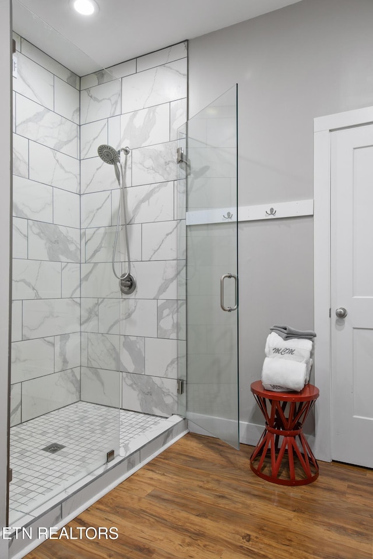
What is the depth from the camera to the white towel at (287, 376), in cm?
190.9
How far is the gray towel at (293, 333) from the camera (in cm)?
207.2
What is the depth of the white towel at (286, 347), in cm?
199.5
